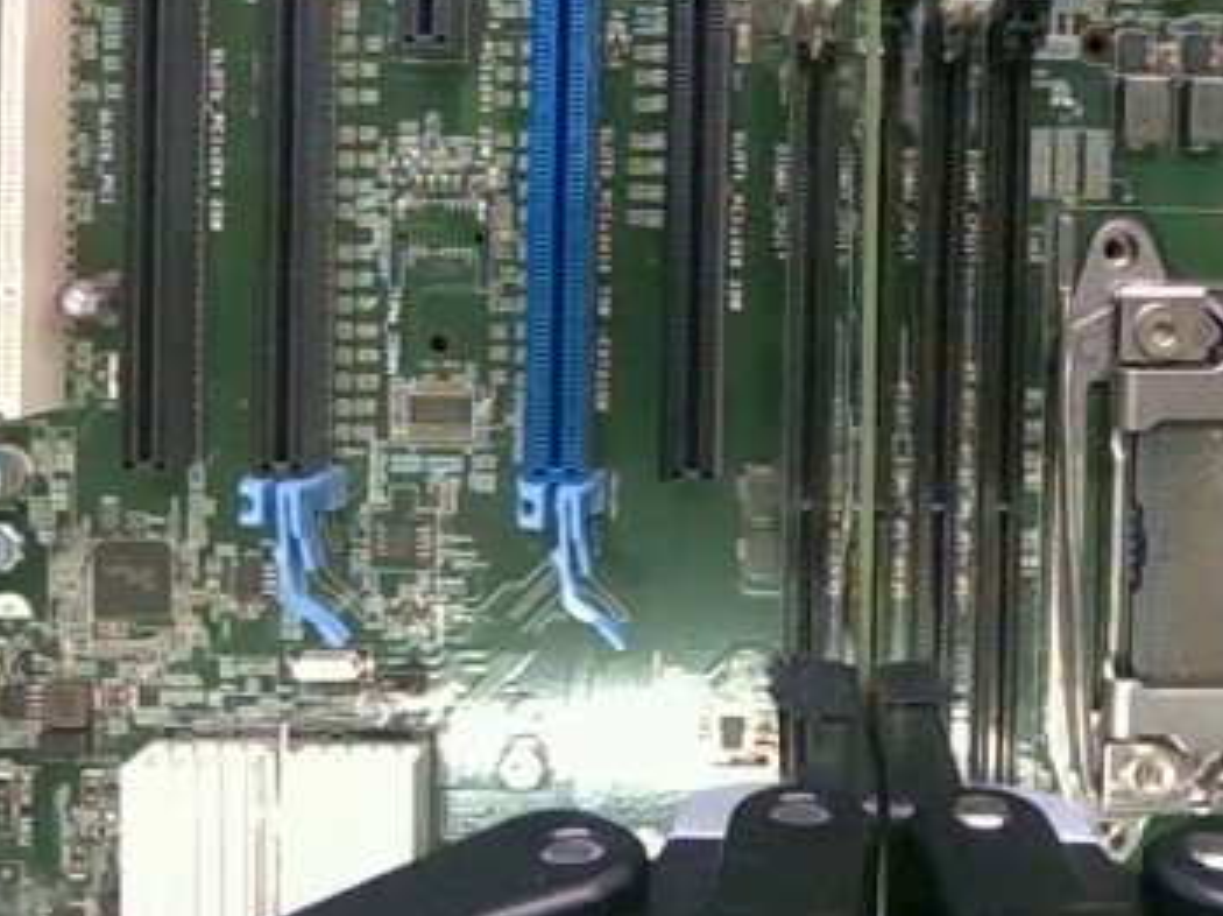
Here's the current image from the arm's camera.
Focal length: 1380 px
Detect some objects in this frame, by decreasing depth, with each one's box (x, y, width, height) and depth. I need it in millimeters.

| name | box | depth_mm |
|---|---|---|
| black PCIe slot | [968, 14, 70, 769] | 218 |
| black PCIe slot | [912, 14, 63, 657] | 218 |
| black PCIe slot | [786, 45, 53, 609] | 217 |

